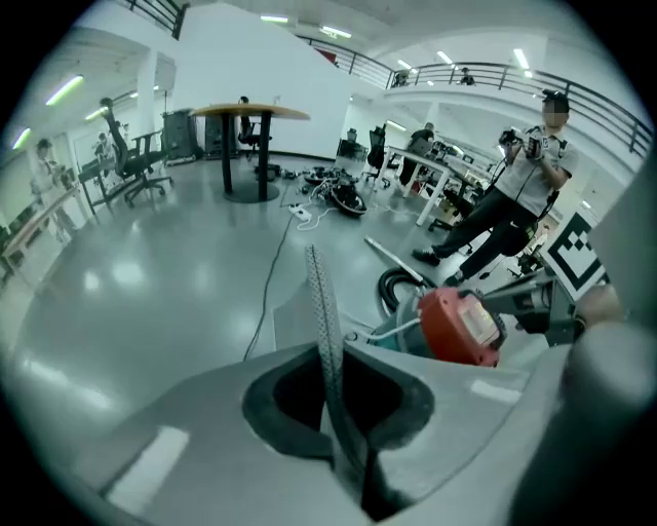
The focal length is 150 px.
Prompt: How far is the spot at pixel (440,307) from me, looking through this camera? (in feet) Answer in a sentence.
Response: The spot at pixel (440,307) sits about 0.8 ft away.

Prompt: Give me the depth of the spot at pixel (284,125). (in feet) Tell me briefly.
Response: About 8.4 ft from the camera.

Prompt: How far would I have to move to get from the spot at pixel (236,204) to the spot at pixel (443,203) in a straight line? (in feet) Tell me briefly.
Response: approx 12.0 ft

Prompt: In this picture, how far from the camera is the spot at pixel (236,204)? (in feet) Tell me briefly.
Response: Approximately 3.7 ft.

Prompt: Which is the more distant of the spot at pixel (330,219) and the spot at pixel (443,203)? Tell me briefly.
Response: Probably the spot at pixel (443,203).

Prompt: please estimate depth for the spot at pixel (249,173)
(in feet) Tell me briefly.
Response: Approximately 5.8 ft.

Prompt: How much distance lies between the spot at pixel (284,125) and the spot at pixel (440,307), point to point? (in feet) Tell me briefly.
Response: Close to 13.1 ft.

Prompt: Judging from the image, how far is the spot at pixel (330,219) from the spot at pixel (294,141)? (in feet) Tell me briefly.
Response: Close to 9.8 ft.

